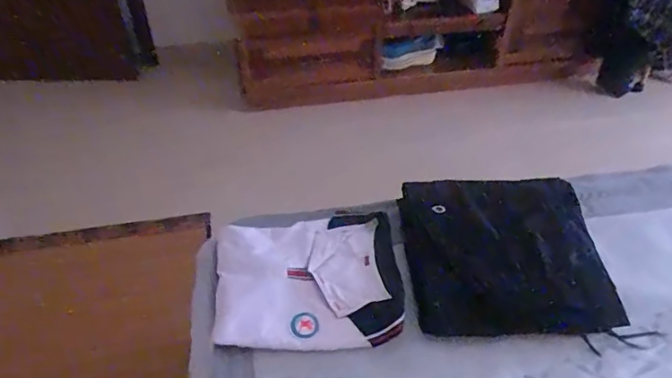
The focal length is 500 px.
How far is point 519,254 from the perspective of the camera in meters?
0.823

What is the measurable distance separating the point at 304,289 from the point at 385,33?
1296mm

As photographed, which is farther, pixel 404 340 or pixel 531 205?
pixel 531 205

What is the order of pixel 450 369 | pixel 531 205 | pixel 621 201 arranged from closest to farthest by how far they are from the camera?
pixel 450 369, pixel 531 205, pixel 621 201

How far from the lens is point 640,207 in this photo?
970 millimetres

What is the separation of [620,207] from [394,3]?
110.2 centimetres

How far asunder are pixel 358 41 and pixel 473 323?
1.300 meters

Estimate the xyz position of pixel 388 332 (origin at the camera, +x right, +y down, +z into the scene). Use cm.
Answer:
(7.8, 21.4, 74.1)

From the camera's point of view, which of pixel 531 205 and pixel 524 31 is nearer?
pixel 531 205

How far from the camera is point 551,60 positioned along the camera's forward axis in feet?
6.593

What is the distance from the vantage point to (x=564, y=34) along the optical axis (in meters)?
1.920

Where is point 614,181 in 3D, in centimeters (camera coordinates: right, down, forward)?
(56.5, -1.5, 101.4)

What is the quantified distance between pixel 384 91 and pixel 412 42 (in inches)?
8.94

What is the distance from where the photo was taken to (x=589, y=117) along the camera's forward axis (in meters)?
2.111

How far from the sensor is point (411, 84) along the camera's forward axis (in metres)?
2.033

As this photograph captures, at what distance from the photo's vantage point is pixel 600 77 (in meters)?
2.013

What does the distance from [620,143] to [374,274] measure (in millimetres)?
1738

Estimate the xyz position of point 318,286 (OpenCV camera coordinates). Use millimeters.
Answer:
(-28, 154, 789)

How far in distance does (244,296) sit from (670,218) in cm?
81.2

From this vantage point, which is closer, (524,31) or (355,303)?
(355,303)

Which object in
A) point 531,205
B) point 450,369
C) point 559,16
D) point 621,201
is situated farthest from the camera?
point 559,16

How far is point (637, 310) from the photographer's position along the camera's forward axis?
0.788 meters

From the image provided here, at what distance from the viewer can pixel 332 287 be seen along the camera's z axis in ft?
2.597
